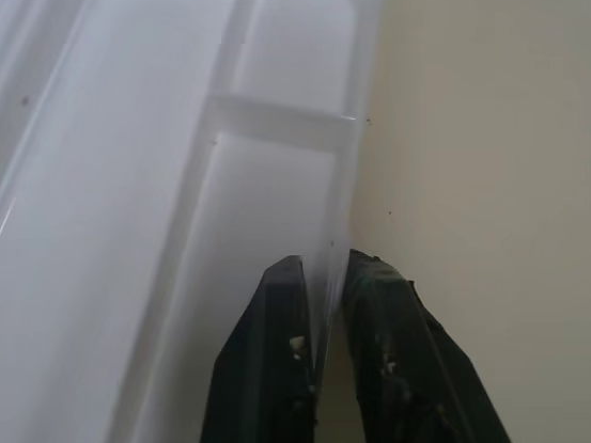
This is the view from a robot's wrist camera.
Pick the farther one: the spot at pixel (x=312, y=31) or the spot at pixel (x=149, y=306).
Comparing the spot at pixel (x=312, y=31) with the spot at pixel (x=149, y=306), the object at greater depth is the spot at pixel (x=312, y=31).

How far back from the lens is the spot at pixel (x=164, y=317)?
Judging by eye, the spot at pixel (x=164, y=317) is 9.8 centimeters from the camera.

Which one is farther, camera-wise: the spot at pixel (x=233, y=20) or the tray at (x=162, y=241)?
Between the spot at pixel (x=233, y=20) and the tray at (x=162, y=241), the more distant from the lens is the spot at pixel (x=233, y=20).

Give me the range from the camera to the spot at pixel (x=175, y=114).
The distance between the lens and the spot at pixel (x=175, y=114) is 11.7 centimeters.

